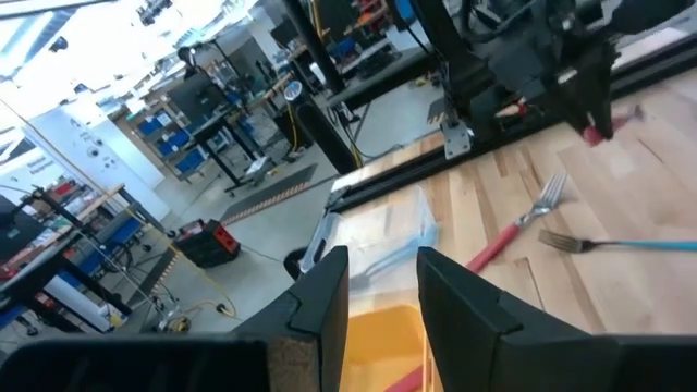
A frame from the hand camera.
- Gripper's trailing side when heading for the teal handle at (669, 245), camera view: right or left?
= left
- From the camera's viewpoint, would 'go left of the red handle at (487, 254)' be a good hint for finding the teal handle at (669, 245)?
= no
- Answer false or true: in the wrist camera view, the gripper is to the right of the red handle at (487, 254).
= false
